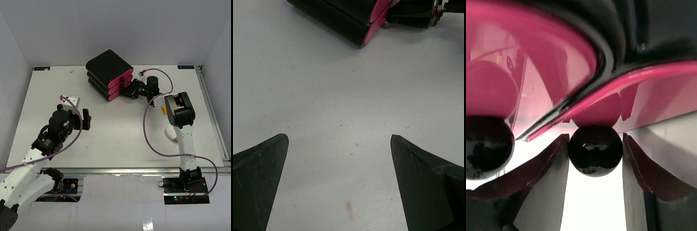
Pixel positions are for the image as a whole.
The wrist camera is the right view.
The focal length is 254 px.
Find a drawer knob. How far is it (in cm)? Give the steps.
Position in the image: (595, 150)
Edge pixels: (595, 125), (595, 176)
Size in pixels = 176 - 125 = 51 px
Real size ~ 2.7 cm
Distance = focal length * real size / size in pixels = 254 * 2.7 / 51 = 13.4 cm
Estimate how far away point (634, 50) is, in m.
0.063
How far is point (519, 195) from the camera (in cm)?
6.4
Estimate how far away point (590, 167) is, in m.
0.132
